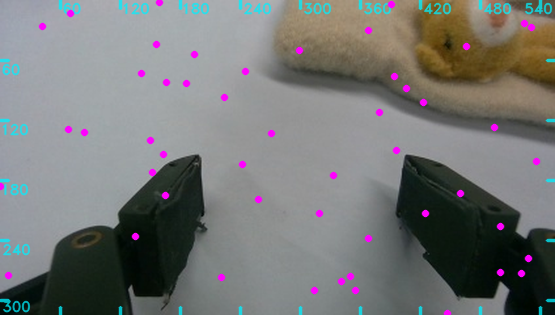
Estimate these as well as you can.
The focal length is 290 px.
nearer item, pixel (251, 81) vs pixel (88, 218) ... Pixel (88, 218)
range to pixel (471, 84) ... 12.1 cm
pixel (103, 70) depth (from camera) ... 14.3 cm
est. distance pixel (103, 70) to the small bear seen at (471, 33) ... 16.8 cm
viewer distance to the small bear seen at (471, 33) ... 11.2 cm
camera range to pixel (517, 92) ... 11.9 cm
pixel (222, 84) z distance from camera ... 13.8 cm
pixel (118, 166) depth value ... 11.8 cm
